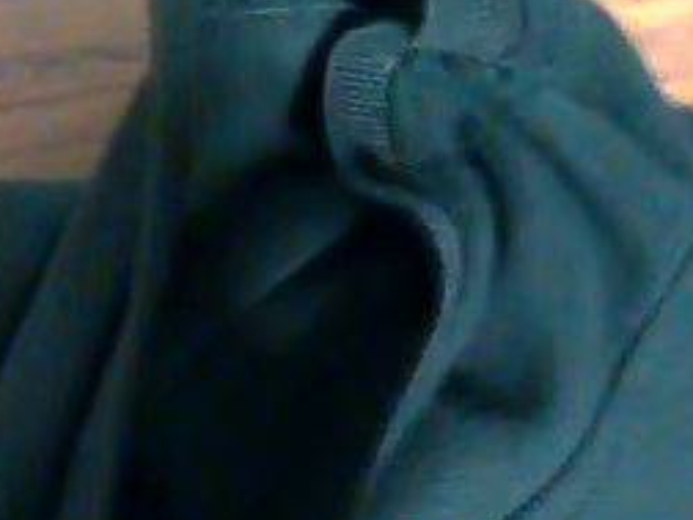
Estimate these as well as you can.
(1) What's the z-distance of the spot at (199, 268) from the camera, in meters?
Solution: Somewhere near 0.123 meters.
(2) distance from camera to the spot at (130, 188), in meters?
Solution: Approximately 0.114 meters.
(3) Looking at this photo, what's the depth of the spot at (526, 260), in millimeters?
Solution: Close to 148 millimeters.
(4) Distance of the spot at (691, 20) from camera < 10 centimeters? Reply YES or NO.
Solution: NO.
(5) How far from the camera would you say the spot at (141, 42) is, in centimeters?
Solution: Roughly 13.9 centimeters from the viewpoint.
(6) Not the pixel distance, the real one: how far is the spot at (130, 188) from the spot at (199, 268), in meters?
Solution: ~0.016 meters
